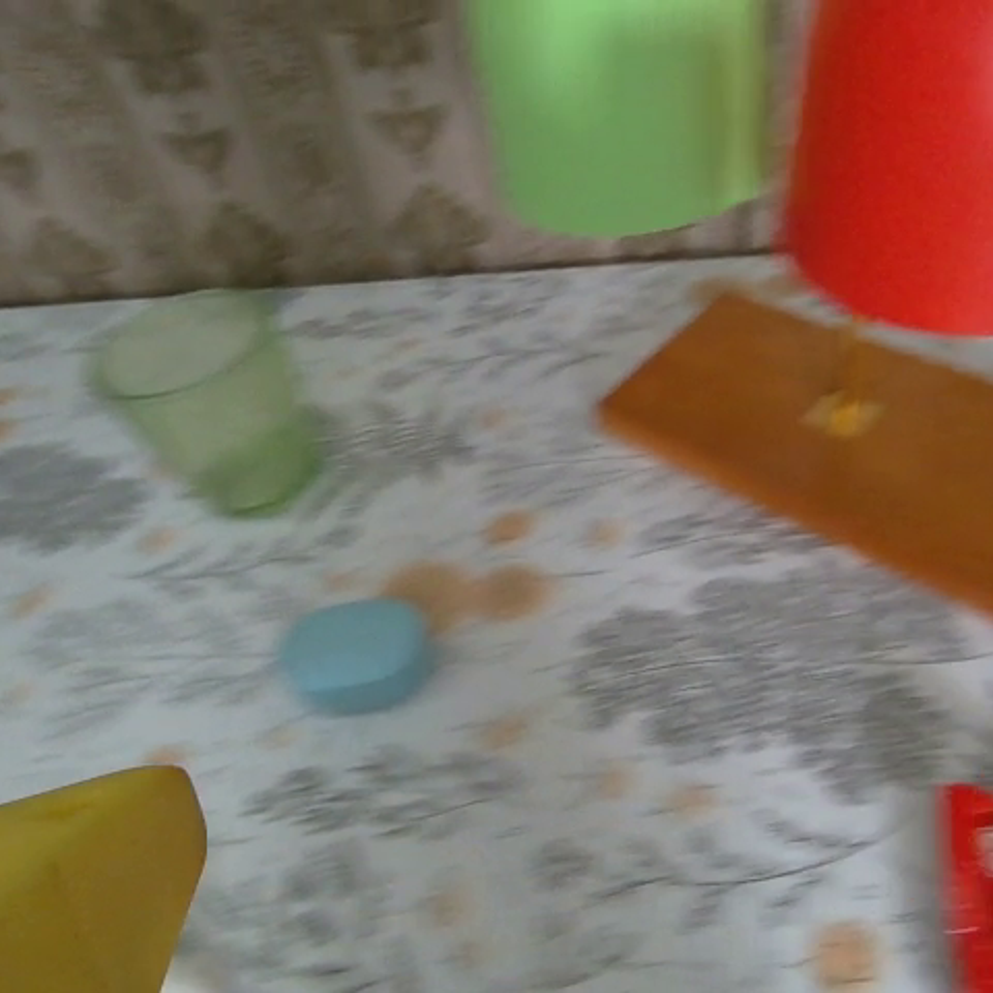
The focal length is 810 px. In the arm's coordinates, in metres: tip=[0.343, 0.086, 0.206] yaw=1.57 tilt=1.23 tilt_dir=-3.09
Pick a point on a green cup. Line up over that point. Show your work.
Green cup: pixel (207, 398)
Where the gripper would land: below the picture
Offset right in the picture ≈ -0.180 m
Offset up in the picture ≈ 0.235 m
Picture right, in the arm's axes = (cos(yaw), sin(yaw)) = (cos(1.57), sin(1.57)) = (0.001, 1.000)
Picture up, in the arm's axes = (-sin(yaw), cos(yaw)) = (-1.000, 0.001)
Move = offset right × picture right + offset up × picture up = -0.180 × (0.001, 1.000) + 0.235 × (-1.000, 0.001) = (-0.235, -0.180) m
Target = tip + move = (0.343, 0.086) + (-0.235, -0.180) = (0.108, -0.094) m
Distance to move = √((-0.235)² + (-0.180)²) = 0.296 m
Lined up before the move (within 0.02 m)? 0.296 ≥ 0.02, so no
